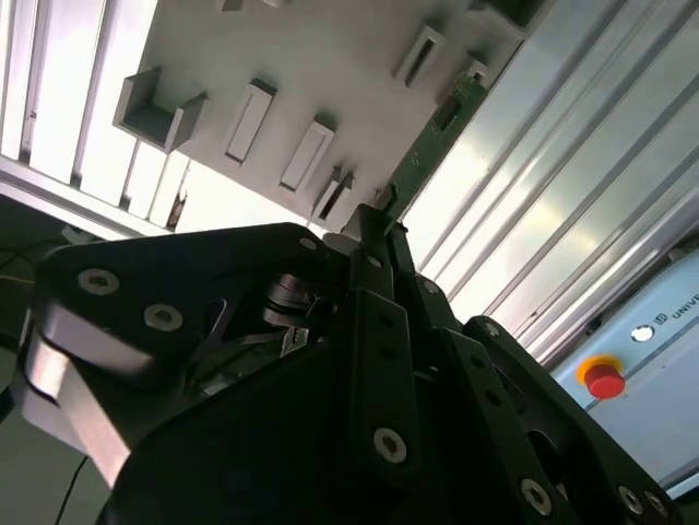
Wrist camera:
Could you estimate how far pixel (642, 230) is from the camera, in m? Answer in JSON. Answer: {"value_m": 0.338}
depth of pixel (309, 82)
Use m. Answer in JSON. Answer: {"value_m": 0.286}
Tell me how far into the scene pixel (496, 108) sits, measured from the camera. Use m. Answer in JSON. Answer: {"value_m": 0.296}
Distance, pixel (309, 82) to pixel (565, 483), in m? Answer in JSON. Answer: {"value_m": 0.265}
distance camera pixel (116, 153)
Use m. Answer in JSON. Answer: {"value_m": 0.328}
